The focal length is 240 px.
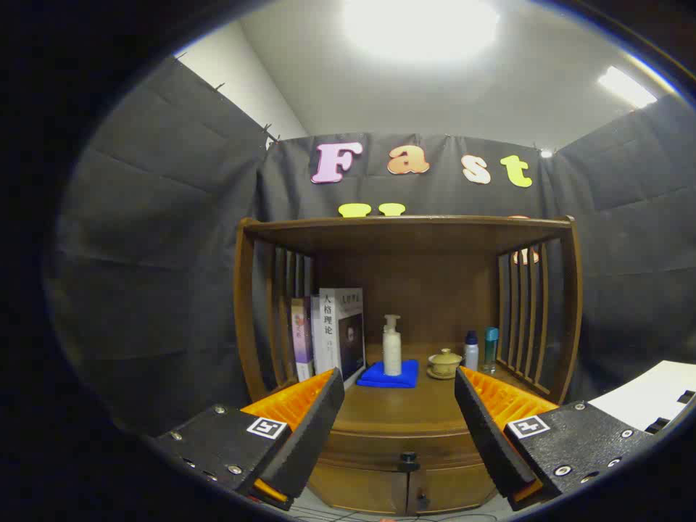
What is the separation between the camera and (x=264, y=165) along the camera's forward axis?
3.993 ft

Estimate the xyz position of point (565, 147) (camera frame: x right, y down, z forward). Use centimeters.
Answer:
(134.6, -91.4, 86.9)

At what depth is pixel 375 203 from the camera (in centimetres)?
117.1

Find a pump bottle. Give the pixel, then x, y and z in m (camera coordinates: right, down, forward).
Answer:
[391, 345], at (0.095, 0.225, 0.512)

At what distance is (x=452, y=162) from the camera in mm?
1168

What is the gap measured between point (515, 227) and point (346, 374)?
469 millimetres

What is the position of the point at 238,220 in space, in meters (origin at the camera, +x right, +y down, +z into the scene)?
(-0.535, -0.224, 1.048)

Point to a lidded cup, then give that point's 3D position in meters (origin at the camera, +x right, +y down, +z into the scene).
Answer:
(446,363), at (0.212, 0.268, 0.455)

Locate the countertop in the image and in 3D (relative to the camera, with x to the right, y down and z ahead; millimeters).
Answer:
(399, 409), at (80, 320, 355)

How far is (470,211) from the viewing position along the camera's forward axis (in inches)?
42.34

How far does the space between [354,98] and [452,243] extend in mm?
2396

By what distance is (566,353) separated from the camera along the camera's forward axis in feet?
0.74

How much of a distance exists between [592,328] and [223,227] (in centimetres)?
178.9

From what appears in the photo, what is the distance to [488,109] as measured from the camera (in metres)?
1.59

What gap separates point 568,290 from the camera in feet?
0.83

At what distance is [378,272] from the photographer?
65.2cm

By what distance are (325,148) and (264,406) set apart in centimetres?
147.1

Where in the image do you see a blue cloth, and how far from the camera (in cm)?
(388, 375), 49.5 cm

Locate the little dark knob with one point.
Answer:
(407, 459)

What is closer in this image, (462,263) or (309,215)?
(462,263)

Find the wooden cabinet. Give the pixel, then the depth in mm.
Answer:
(406, 304), 624 mm

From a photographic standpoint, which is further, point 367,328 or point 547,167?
point 547,167

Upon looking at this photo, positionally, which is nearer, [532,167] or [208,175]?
[208,175]
